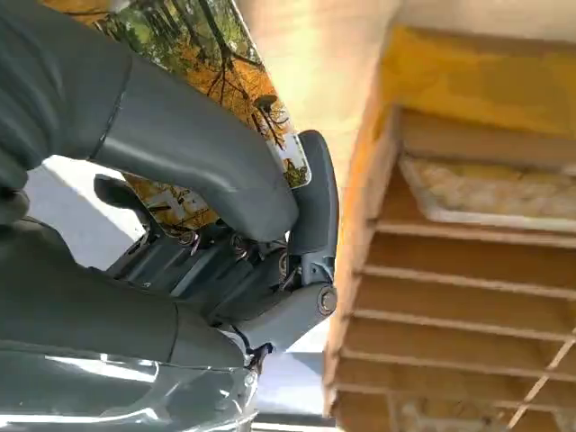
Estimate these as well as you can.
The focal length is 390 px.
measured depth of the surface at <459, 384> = 20.9 cm
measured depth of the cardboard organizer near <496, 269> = 17.0 cm
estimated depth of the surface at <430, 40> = 18.3 cm
